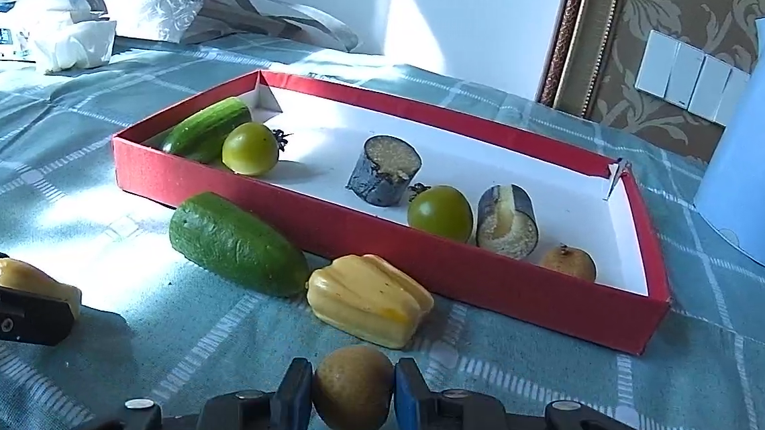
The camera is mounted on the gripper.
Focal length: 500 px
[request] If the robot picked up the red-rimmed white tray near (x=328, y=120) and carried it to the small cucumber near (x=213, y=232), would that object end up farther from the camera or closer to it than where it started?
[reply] closer
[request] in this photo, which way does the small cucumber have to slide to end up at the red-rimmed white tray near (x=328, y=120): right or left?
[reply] right
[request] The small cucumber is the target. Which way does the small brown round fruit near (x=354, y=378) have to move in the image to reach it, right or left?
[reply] left
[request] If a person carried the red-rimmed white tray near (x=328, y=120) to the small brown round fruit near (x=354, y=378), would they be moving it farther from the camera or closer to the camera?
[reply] closer
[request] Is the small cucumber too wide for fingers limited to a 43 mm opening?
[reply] no
